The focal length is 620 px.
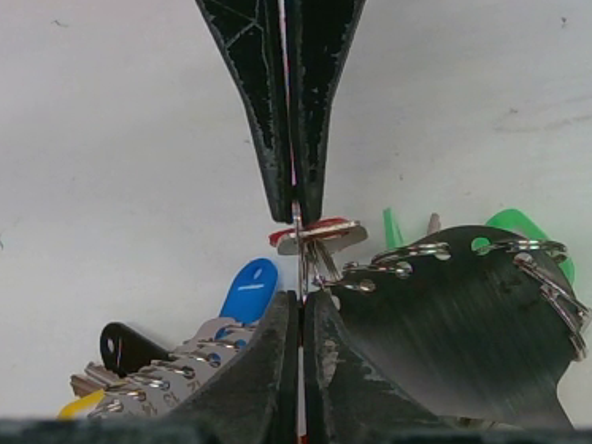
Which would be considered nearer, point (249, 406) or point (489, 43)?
point (249, 406)

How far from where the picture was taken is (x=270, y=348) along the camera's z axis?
0.105 meters

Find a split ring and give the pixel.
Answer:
[303, 270]

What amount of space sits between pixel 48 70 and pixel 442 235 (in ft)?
0.918

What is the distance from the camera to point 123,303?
0.253 metres

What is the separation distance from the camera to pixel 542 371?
12.9 centimetres

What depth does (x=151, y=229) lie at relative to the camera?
26.3 centimetres

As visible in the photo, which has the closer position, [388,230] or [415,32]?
[388,230]

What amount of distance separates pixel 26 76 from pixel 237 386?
12.40 inches

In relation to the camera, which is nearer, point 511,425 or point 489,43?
point 511,425

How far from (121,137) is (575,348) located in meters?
0.228

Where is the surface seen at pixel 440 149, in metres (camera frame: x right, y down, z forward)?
(0.051, -0.026, 0.220)

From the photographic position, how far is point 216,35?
115 mm

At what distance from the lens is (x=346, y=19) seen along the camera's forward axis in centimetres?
11.2

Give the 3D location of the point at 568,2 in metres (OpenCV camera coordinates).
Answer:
(0.099, -0.080, 0.222)

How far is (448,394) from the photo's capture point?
13.3cm

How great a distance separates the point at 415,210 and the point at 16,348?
18.0 centimetres

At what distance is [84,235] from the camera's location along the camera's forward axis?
0.278 meters
